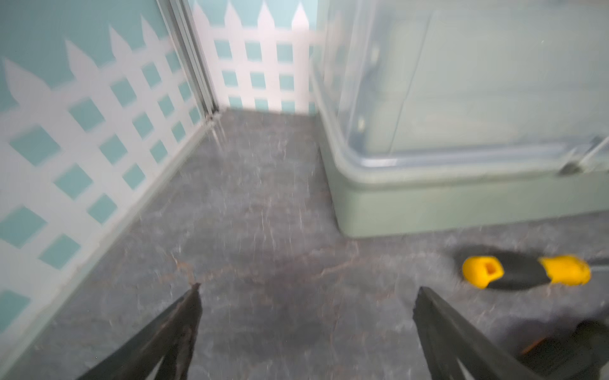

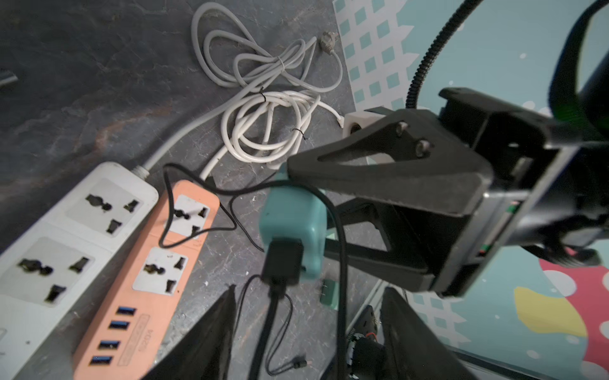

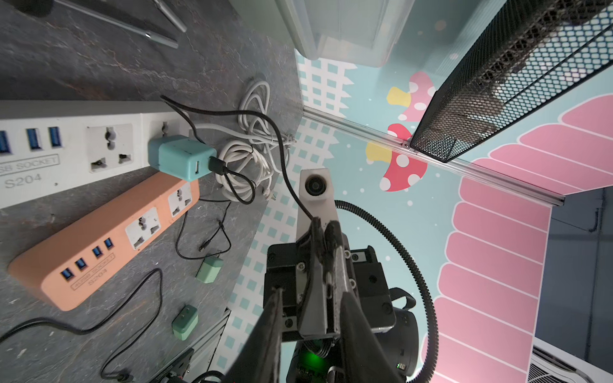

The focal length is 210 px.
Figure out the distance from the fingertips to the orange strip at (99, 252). 20.7 centimeters
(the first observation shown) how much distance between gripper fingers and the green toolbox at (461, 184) 13.8 centimeters
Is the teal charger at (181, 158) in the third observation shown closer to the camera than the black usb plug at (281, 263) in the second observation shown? no
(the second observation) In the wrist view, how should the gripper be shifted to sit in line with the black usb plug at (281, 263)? left: 0.9 centimeters and up: 2.8 centimeters
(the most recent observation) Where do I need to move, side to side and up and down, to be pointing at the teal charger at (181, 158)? left: 11.5 centimeters and up: 2.2 centimeters
